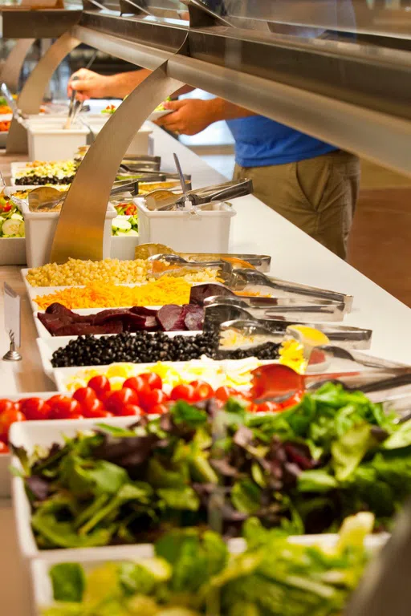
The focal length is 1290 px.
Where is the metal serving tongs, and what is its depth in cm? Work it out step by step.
Pixel: (281, 328)
Edges: (204, 318), (371, 338)
Span in the image = sqrt((371 - 204)**2 + (338 - 318)**2) = 168 px
Physical span ~ 23.2 cm
Distance = focal length * physical span / span in the image = 1290 * 23.2 / 168 = 178.1 cm
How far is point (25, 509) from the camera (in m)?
1.332
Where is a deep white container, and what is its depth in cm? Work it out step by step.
Pixel: (187, 228)
Edges: (138, 224), (229, 230)
Span in the image = sqrt((229 - 138)**2 + (230 - 224)**2) = 91 px
Physical span ~ 15.7 cm
Distance = focal length * physical span / span in the image = 1290 * 15.7 / 91 = 222.6 cm
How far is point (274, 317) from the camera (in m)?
1.826
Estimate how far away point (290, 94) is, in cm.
148.8
